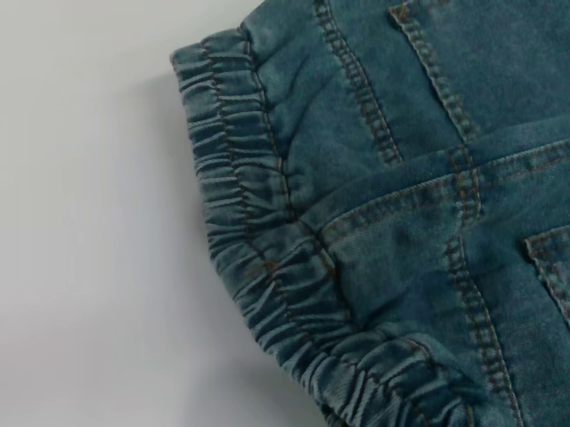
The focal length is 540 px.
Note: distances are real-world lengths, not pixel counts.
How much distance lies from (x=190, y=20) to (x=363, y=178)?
0.139 meters

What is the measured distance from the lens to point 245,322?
244 millimetres

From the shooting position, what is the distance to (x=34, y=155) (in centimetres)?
27.9

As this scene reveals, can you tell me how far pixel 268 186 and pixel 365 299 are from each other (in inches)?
2.83

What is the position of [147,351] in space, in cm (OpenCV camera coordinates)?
(-5.9, 6.1, 24.5)

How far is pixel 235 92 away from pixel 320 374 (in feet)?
0.468

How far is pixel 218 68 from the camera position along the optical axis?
0.276 meters

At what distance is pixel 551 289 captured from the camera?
0.826 ft

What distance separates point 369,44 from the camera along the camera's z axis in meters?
0.297

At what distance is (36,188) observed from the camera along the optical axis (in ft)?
0.895

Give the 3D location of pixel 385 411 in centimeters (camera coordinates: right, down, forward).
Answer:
(4.3, 7.9, 21.9)

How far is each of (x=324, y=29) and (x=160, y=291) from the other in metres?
0.164

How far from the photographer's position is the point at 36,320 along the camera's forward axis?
25.0cm

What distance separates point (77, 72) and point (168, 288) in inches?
5.22

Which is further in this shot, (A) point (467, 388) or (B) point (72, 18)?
(B) point (72, 18)

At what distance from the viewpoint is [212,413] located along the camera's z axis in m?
0.236

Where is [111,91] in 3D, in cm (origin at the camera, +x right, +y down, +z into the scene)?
(-9.0, -6.7, 29.3)

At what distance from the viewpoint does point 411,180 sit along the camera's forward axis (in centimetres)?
25.6

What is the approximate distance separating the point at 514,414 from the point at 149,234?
18.3cm
